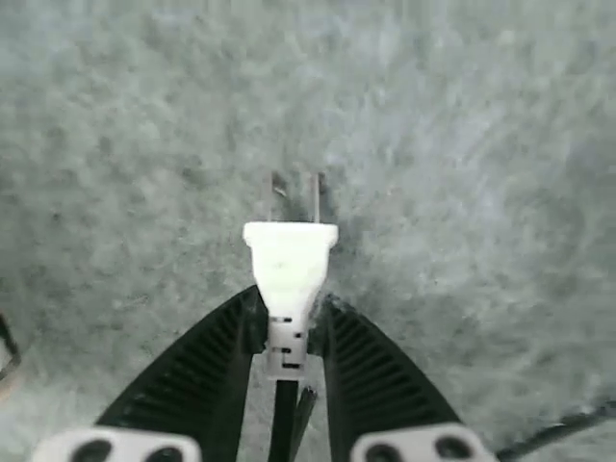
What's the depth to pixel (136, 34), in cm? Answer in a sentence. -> The distance between the lens and pixel (136, 34) is 10.8 cm.
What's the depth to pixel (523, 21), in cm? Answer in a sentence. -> The distance between the lens and pixel (523, 21) is 9.9 cm.
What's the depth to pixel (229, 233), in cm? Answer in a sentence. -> The distance between the lens and pixel (229, 233) is 12.9 cm.
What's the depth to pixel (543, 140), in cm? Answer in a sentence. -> The distance between the lens and pixel (543, 140) is 11.0 cm.
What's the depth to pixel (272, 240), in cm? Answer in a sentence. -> The distance between the lens and pixel (272, 240) is 11.6 cm.
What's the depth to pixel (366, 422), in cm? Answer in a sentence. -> The distance between the lens and pixel (366, 422) is 8.4 cm.
